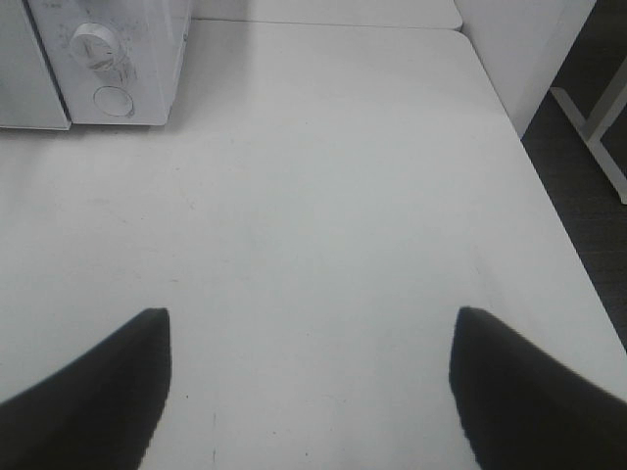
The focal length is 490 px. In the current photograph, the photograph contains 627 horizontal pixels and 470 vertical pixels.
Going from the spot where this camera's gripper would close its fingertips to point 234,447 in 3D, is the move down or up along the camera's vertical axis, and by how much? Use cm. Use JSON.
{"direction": "down", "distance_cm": 12.4}

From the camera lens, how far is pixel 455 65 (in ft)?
2.144

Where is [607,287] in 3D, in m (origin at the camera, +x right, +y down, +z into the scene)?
(0.756, 0.183, 1.268)

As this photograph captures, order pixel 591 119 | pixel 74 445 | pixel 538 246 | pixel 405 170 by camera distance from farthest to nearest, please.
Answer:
pixel 591 119 → pixel 405 170 → pixel 538 246 → pixel 74 445

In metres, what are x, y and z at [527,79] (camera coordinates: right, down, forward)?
(0.240, -0.153, 0.552)

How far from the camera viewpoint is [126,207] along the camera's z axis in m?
0.456

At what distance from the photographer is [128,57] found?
0.443 metres

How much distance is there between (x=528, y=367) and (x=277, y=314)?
12.52 inches

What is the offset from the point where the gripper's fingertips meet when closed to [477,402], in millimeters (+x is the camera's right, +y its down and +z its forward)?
(35, 9, -14)

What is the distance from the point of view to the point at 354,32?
2.251 ft

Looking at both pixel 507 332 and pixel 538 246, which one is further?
pixel 538 246

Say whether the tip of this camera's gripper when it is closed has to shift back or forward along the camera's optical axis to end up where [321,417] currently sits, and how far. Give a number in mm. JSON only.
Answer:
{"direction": "forward", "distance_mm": 226}

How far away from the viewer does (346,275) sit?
425 mm

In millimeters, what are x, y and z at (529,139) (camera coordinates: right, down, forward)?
(718, -254, 1636)

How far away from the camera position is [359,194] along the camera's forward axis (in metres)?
0.488

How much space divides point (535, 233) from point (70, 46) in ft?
1.478

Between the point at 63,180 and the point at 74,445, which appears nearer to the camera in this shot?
the point at 74,445

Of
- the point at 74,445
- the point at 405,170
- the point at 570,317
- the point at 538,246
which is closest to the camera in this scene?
the point at 74,445

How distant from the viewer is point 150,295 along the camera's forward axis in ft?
1.308

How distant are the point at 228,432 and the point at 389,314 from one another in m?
0.153

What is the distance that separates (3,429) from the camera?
6.8 centimetres

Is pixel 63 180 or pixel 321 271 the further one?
pixel 63 180

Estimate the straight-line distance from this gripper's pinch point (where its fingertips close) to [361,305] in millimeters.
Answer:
292

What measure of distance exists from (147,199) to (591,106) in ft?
5.837

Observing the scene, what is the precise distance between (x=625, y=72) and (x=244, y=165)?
4.688 ft

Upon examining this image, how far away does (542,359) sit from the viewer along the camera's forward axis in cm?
9.3

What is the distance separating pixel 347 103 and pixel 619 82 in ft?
4.215
